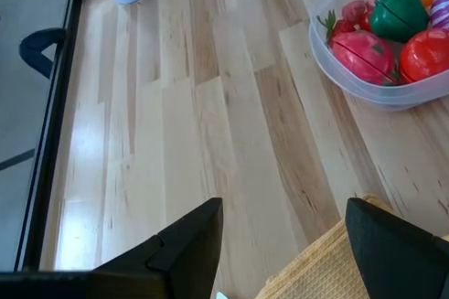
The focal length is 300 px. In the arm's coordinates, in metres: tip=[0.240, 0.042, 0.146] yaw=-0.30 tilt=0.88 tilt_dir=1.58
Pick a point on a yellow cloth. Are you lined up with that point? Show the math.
Yellow cloth: pixel (315, 293)
Spot straight below the gripper: (339, 261)
Gap right in the picture ≈ -0.020 m
Gap up in the picture ≈ -0.019 m
Picture right, in the arm's axes = (cos(yaw), sin(yaw)) = (cos(-0.30), sin(-0.30)) = (0.955, -0.296)
Picture up, in the arm's axes = (-sin(yaw), cos(yaw)) = (0.296, 0.955)
Move = gap right × picture right + gap up × picture up = -0.020 × (0.955, -0.296) + (-0.019) × (0.296, 0.955) = (-0.025, -0.012) m
Goal = tip + move = (0.240, 0.042) + (-0.025, -0.012) = (0.215, 0.030) m
Length of the move = √((-0.025)² + (-0.012)²) = 0.028 m
Lined up (within 0.02 m)? 0.028 ≥ 0.02, so no
